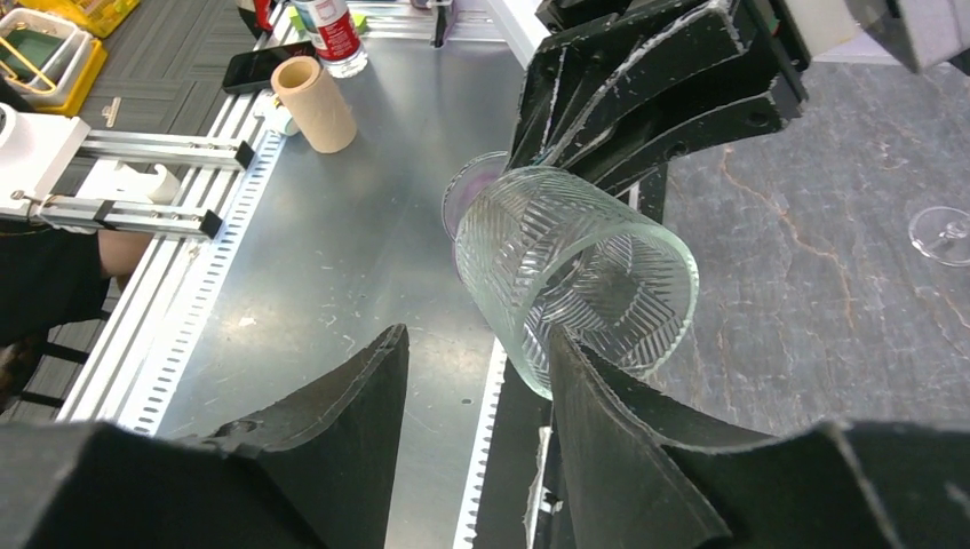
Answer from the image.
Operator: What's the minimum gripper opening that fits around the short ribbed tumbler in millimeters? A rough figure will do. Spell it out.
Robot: sixty-one millimetres
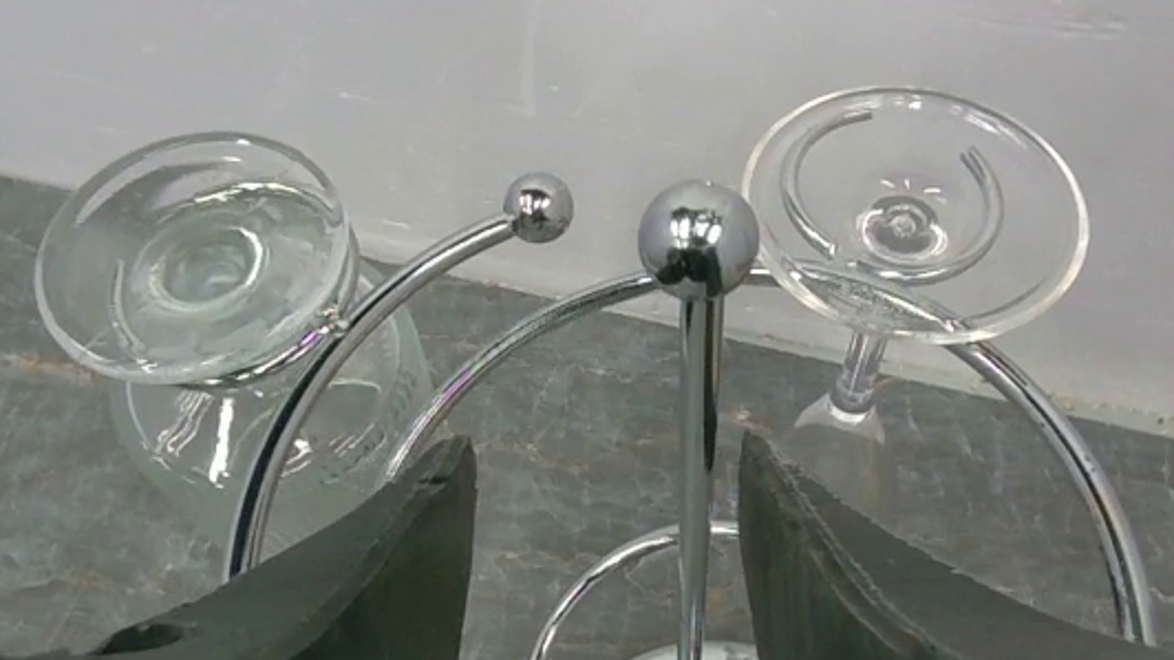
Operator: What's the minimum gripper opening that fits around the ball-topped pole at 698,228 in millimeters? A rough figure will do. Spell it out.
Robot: fourteen millimetres
